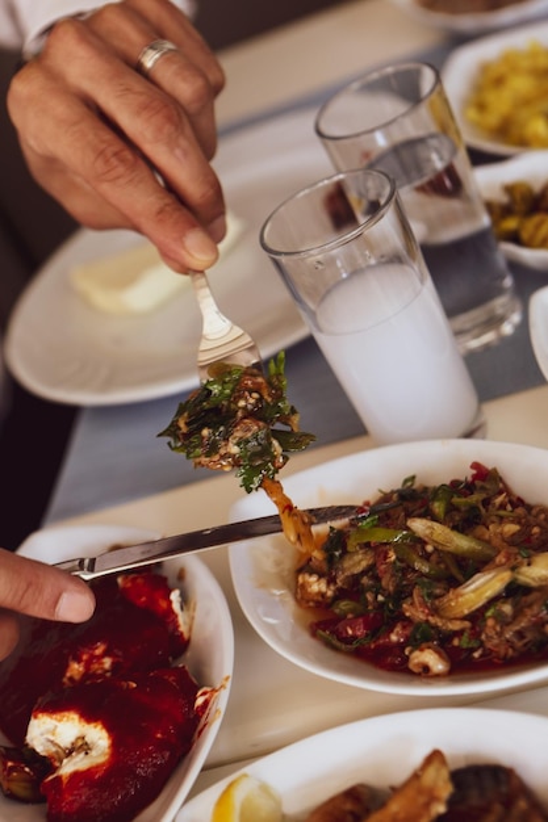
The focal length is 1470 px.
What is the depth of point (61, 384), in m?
0.85
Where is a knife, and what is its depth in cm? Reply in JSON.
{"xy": [189, 544], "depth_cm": 61.6}
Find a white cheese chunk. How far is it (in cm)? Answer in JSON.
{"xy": [137, 277], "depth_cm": 89.9}
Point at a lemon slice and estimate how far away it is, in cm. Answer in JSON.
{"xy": [247, 802], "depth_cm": 54.0}
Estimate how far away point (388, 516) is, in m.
0.61
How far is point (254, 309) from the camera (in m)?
0.85
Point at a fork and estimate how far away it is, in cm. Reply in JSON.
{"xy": [220, 334], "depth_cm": 67.5}
